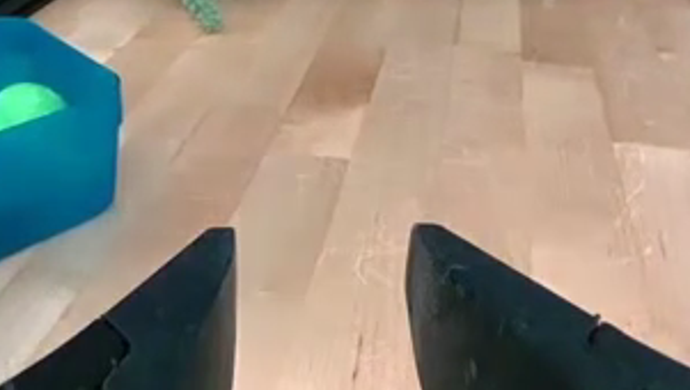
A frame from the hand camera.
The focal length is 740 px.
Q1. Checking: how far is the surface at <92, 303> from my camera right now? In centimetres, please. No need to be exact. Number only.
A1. 30

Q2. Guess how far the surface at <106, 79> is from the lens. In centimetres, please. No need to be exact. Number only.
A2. 34

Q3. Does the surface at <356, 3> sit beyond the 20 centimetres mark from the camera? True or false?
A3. True

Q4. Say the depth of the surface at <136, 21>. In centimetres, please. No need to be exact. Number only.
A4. 56

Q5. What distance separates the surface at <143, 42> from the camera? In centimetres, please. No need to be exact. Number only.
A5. 53

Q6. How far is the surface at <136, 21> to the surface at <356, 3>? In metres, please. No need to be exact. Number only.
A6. 0.18

